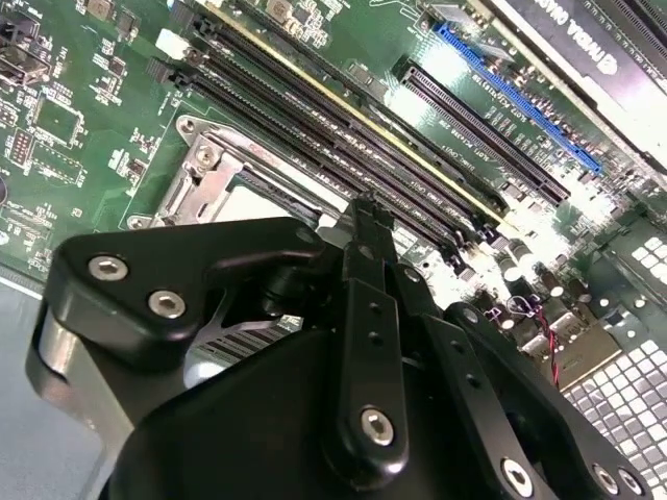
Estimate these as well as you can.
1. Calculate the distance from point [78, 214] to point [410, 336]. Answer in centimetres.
16.8 cm
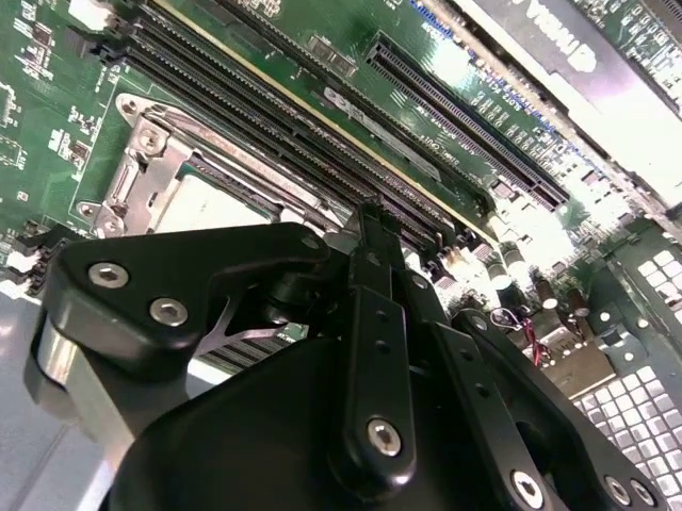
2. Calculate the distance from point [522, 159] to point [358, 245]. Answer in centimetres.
6.6 cm
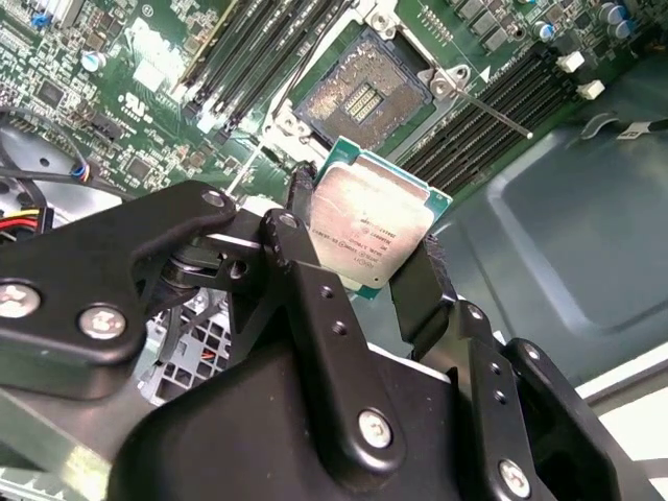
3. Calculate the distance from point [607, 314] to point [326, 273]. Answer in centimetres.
12.3 cm
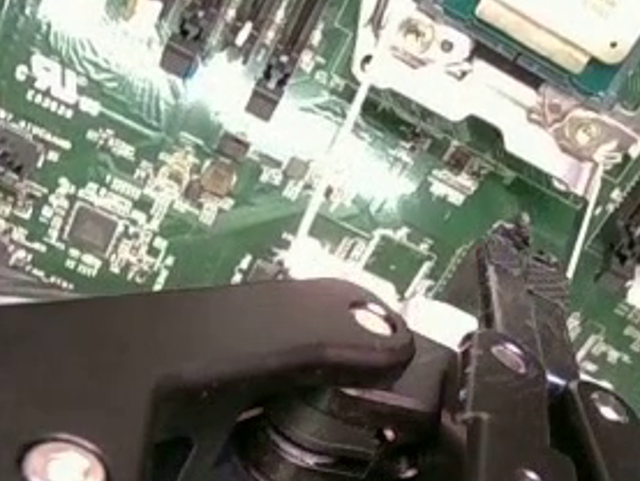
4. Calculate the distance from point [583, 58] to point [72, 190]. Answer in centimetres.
13.2 cm
